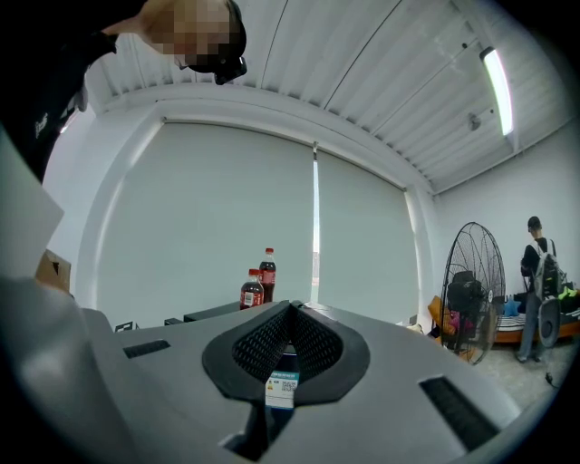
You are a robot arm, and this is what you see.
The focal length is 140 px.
how about pixel (377, 311), is it farther than 50cm from the camera
(Y/N) Y
Camera-to-pixel (246, 178) range in centimetres? A rough figure will do. Approximately 101cm.
Measure how far pixel (320, 216) and pixel (406, 229) are from each other. Answer in centimetres. A rough figure will do. It's about 147cm.
quick q: pixel (320, 216) under 200cm from the cam? (Y/N) Y
Quick one: depth of pixel (293, 117) in centimetres? A rough figure will do. 112cm from the camera.
